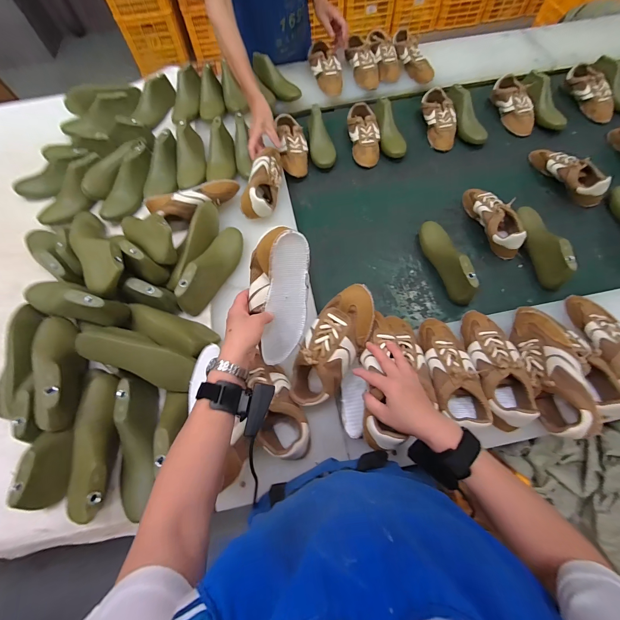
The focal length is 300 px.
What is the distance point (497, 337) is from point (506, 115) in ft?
2.739

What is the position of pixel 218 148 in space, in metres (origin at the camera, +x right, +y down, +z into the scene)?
(-0.255, -0.452, 0.830)

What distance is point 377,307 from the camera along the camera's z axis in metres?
0.716

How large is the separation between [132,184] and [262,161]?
0.355 m

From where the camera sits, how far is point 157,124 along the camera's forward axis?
0.966 meters

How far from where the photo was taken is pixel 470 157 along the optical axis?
2.984ft

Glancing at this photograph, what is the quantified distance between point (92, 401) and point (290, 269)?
42.8 cm

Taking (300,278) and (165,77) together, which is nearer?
(300,278)

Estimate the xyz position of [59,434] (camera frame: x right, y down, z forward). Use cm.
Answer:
(-43.2, 21.4, 51.1)

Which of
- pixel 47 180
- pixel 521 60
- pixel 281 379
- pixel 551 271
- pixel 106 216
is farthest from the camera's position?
pixel 521 60

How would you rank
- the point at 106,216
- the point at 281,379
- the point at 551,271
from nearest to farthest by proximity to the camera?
the point at 281,379, the point at 551,271, the point at 106,216

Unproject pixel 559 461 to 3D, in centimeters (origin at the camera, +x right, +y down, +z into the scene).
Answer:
(50.1, 30.4, 59.6)

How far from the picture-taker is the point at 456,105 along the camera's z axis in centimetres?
94.5

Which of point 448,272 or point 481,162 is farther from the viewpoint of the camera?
point 481,162

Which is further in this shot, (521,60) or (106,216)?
(521,60)

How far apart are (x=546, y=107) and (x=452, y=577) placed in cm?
129.0

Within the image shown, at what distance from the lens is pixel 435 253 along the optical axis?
2.306 ft

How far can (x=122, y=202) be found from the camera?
2.594ft

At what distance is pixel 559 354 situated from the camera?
0.517m

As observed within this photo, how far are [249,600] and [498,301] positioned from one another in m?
0.748

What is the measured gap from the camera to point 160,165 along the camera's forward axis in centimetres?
81.3

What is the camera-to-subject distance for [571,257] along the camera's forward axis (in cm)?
64.7

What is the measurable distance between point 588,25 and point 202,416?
173.3cm
